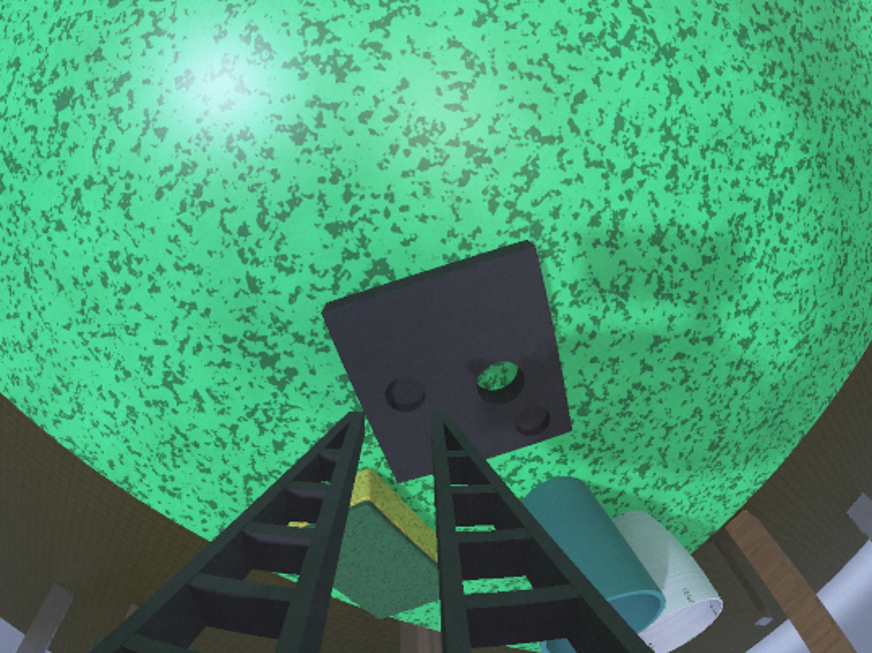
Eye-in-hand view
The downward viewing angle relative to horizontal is 67°.
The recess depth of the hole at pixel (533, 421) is 0.2in.
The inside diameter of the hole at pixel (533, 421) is 0.7in.
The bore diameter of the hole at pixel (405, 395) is 0.8in.
